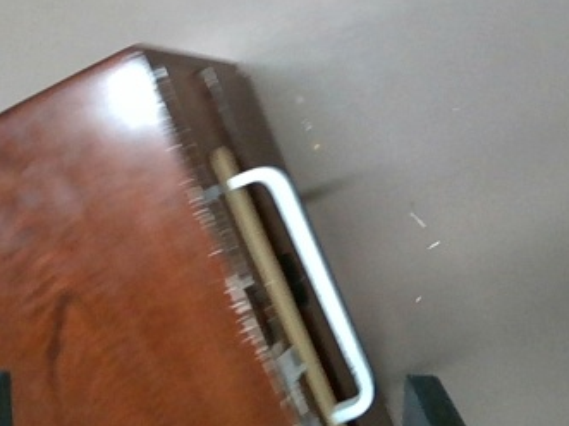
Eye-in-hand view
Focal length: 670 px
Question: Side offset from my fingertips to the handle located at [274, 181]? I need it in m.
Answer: Right: 0.024 meters.

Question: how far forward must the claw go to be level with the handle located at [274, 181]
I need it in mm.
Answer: About 248 millimeters.

